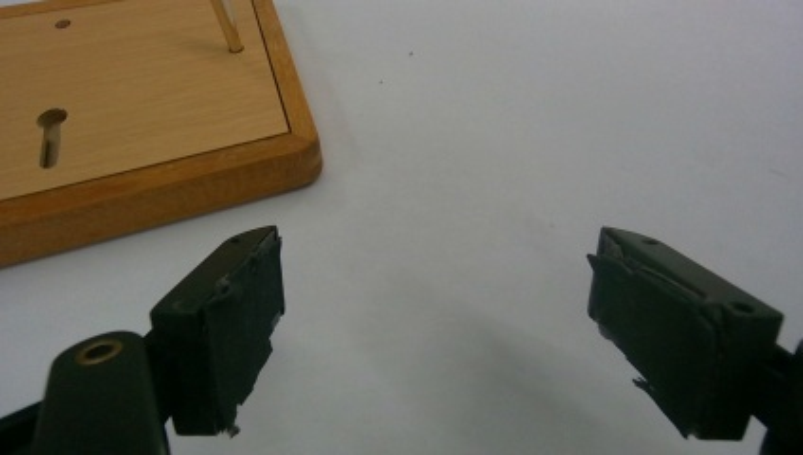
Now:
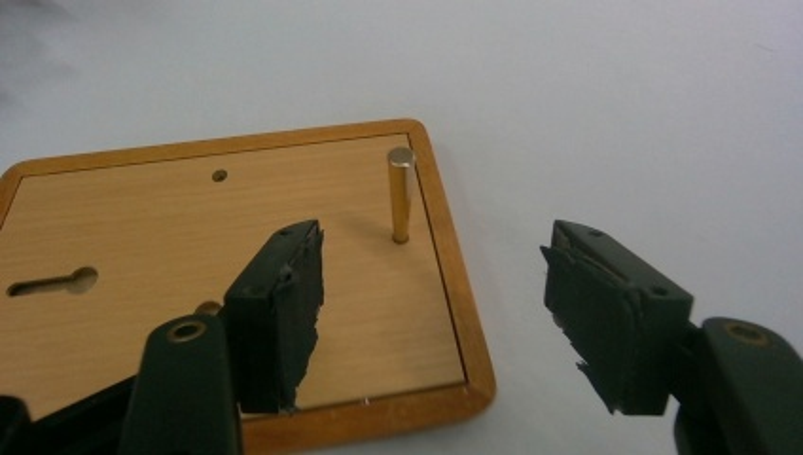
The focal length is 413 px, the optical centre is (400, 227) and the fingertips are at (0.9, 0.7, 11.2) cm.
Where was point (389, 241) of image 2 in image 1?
[226, 52]
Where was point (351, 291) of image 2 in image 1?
[188, 88]
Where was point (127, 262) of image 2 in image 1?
out of view
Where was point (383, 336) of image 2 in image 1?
[218, 113]
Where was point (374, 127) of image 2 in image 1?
out of view
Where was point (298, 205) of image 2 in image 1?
[143, 38]
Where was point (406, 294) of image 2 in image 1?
[239, 84]
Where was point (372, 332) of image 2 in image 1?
[207, 112]
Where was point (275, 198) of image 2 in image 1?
[120, 35]
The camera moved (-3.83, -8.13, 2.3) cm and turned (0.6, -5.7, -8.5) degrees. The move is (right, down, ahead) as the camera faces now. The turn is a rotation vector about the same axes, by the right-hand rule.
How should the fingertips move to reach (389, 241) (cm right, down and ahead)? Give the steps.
Same point in image 1: (226, 52)
Lens distortion: small
Without the rotation = (226, 52) rotated by (-0.6, 5.7, 8.5) degrees = (299, 43)
Shift in y = 43 − 241 = -198 px
Pixels from centre = 43 − 227 = -184 px
Depth = (focal length × move down − pixels from centre × move ahead) / shift = (413 × (-8.13) − (-184) × 2.3) / (-198) = (-3357.69 − (-423.2)) / (-198) = -2934.49 / (-198) = 14.8 cm
Right of the camera = (x − centre x) × depth / focal length = (389 − 400) × 14.8 / 413 = -0.4 cm
Down from the camera = (y − centre y) × depth / focal length = (241 − 227) × 14.8 / 413 = 0.5 cm
Offset = (right, down, depth) − fingertips = (-0.4, 0.5, 14.8) − (0.9, 0.7, 11.2) = (-1.3, -0.2, 3.6) cm
Would closing now pinch that exact spot? no
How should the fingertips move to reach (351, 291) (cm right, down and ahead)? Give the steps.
Same point in image 1: (188, 88)
Lens distortion: small
Without the rotation = (188, 88) rotated by (-0.6, 5.7, 8.5) degrees = (259, 73)
Shift in y = 73 − 291 = -218 px
Pixels from centre = 73 − 227 = -154 px
Depth = (focal length × move down − pixels from centre × move ahead) / shift = (413 × (-8.13) − (-154) × 2.3) / (-218) = (-3357.69 − (-354.2)) / (-218) = -3003.49 / (-218) = 13.8 cm
Right of the camera = (x − centre x) × depth / focal length = (351 − 400) × 13.8 / 413 = -1.6 cm
Down from the camera = (y − centre y) × depth / focal length = (291 − 227) × 13.8 / 413 = 2.1 cm
Offset = (right, down, depth) − fingertips = (-1.6, 2.1, 13.8) − (0.9, 0.7, 11.2) = (-2.5, 1.4, 2.6) cm
Would closing now pinch that exact spot? no
